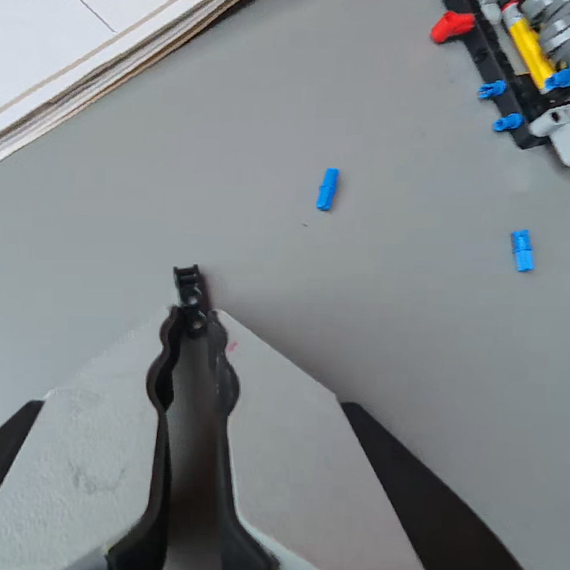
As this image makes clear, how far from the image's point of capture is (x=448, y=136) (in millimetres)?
226

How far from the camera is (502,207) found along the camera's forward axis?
0.728ft

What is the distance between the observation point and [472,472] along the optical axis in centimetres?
17.1

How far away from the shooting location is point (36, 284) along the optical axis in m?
0.138

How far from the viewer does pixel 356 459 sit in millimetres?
82

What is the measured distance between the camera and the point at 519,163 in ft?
0.770

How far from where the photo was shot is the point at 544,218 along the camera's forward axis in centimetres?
22.8

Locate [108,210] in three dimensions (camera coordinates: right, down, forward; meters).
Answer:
(-0.061, -0.023, 0.156)

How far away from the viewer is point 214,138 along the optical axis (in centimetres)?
18.3

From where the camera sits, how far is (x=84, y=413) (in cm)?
8.3
